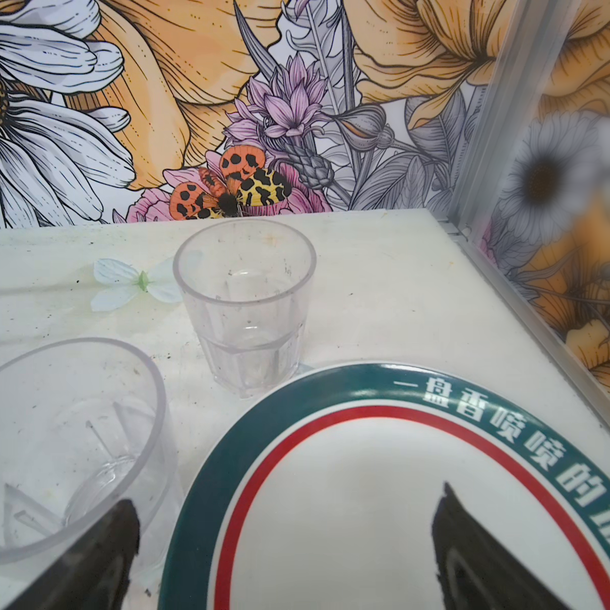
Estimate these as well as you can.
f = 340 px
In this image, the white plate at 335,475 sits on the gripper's right.
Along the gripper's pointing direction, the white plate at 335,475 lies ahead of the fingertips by 2.5 in.
